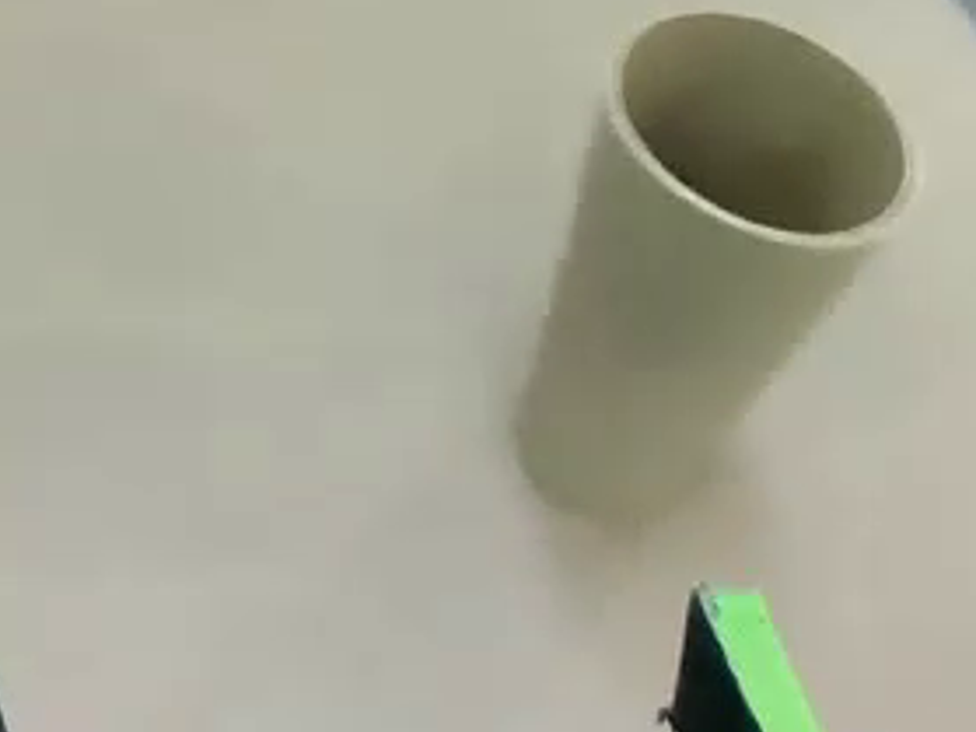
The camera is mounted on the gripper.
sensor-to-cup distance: 301 mm
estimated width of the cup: 71 mm
